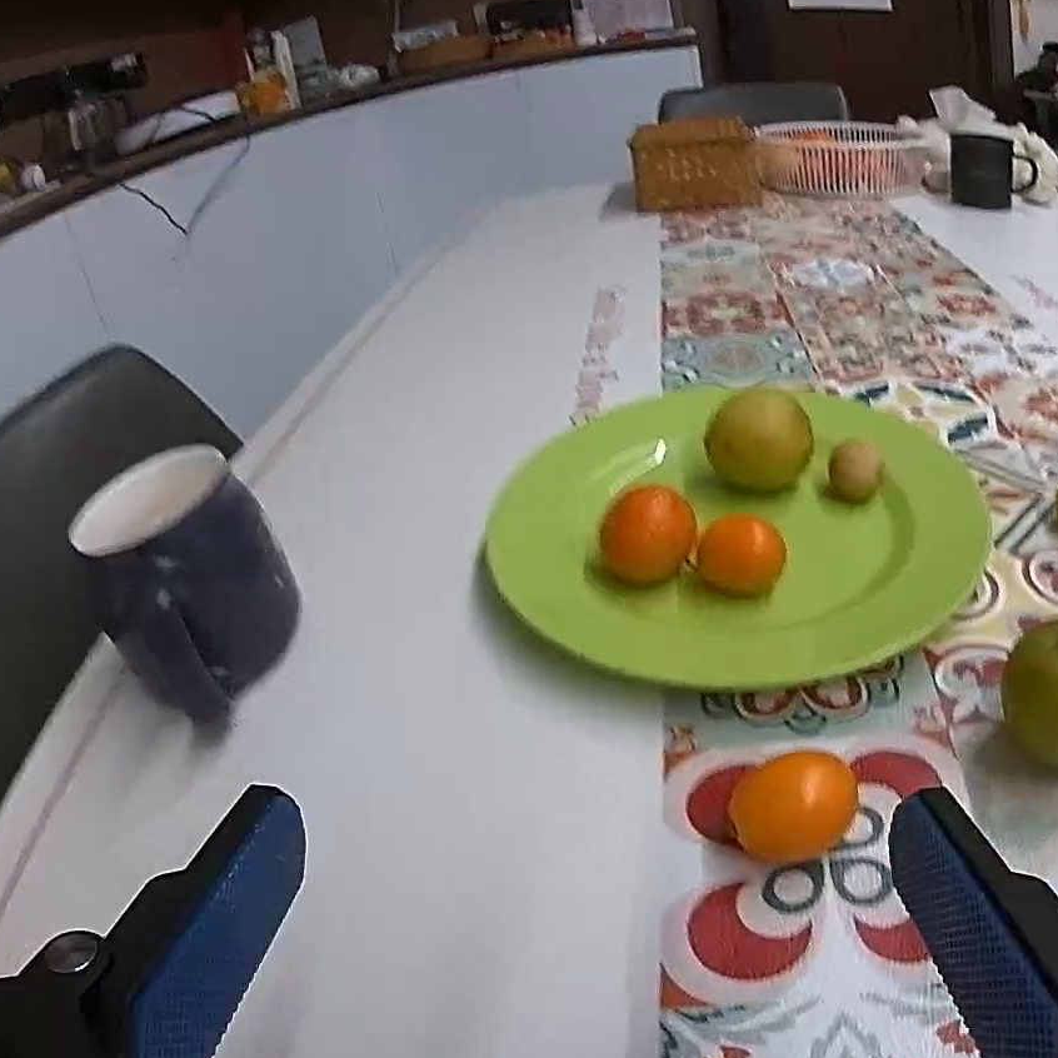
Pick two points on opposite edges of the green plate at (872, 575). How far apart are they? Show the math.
Real size ≈ 21.3 cm
Opposite edges: (485, 539), (989, 539)
Size in the image = 989 − 485 = 504 px
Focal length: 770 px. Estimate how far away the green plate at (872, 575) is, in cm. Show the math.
Depth = focal length × real size ÷ size in the image = 770 × 21.3 ÷ 504 = 32.5 cm
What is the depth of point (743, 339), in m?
0.519
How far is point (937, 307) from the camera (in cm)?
54.0
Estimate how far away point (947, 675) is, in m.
0.261
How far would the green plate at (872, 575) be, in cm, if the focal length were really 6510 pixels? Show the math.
Depth = focal length × real size ÷ size in the image = 6510 × 21.3 ÷ 504 = 275.1 cm
